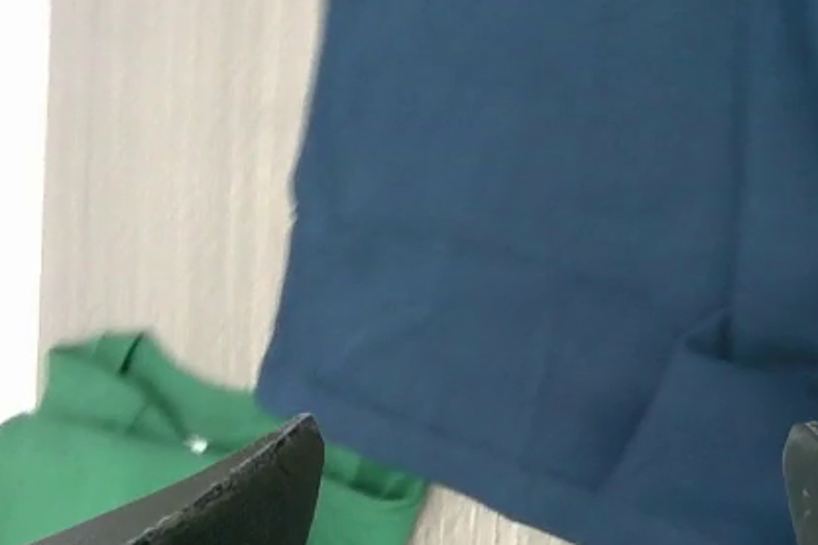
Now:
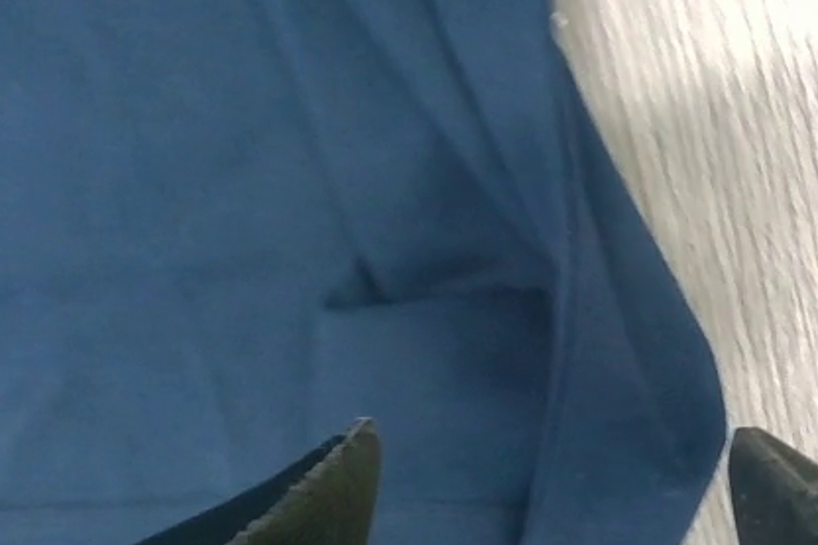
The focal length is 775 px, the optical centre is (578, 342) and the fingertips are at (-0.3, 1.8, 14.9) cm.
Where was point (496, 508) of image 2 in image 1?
out of view
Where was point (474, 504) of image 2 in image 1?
out of view
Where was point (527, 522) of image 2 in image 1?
out of view
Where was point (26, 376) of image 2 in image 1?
[400, 298]
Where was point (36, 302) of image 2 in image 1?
[439, 247]
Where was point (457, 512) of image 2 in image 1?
out of view
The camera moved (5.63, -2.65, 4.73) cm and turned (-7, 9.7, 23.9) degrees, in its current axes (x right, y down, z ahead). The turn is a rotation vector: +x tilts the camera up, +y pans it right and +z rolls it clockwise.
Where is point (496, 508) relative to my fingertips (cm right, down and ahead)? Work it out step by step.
Match in image 1: out of view, so can't triangulate
Estimated depth ≈ 23.7 cm
Right of the camera = (x − centre x) × depth / focal length = (496 − 578) × 23.7 / 775 = -2.5 cm
Down from the camera = (y − centre y) × depth / focal length = (508 − 342) × 23.7 / 775 = 5.1 cm
Offset = (right, down, depth) − fingertips = (-2.5, 5.1, 23.7) − (-0.3, 1.8, 14.9) = (-2.2, 3.3, 8.8) cm
Between the fingers? no
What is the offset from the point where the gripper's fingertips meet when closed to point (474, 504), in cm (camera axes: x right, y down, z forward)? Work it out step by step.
Match in image 1: out of view, so can't triangulate
Estimated depth ≈ 23.9 cm
Right of the camera = (x − centre x) × depth / focal length = (474 − 578) × 23.9 / 775 = -3.2 cm
Down from the camera = (y − centre y) × depth / focal length = (504 − 342) × 23.9 / 775 = 5.0 cm
Offset = (right, down, depth) − fingertips = (-3.2, 5.0, 23.9) − (-0.3, 1.8, 14.9) = (-2.9, 3.2, 9.0) cm
Between the fingers? no
